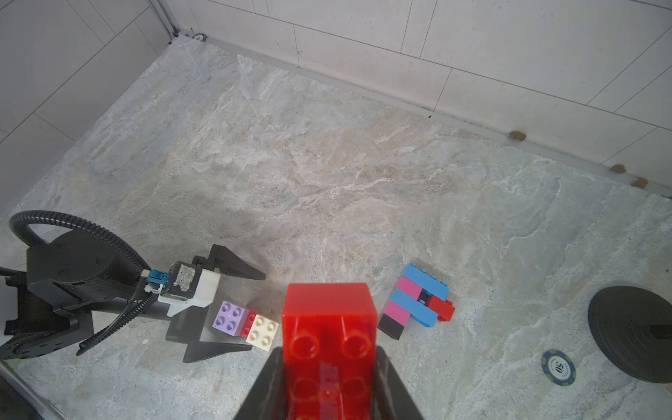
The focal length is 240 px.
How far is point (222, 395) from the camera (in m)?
0.339
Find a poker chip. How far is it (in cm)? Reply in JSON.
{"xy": [558, 369], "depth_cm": 31.9}
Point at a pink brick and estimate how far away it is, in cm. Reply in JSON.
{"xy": [395, 311], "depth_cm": 33.2}
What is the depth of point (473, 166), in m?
0.436
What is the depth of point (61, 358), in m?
0.374
